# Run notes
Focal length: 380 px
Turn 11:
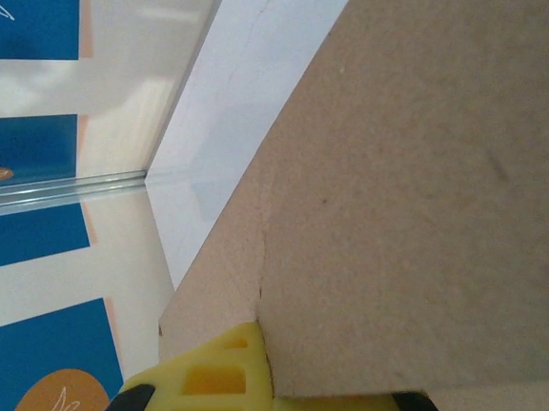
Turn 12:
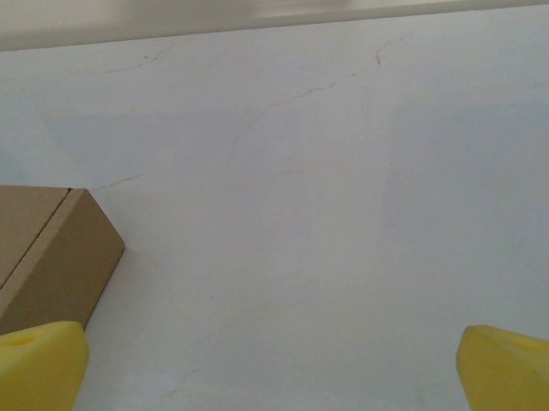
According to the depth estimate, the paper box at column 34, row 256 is 162 mm from the camera.
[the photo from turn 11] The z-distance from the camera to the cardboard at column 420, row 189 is 51 mm.
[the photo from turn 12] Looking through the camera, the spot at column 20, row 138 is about 319 mm away.
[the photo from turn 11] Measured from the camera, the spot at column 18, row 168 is 644 mm away.
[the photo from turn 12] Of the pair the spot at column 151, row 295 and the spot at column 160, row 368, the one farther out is the spot at column 151, row 295.
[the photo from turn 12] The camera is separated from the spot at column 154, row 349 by 176 mm.
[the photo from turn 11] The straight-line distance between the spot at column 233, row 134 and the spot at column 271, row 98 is 86 mm.
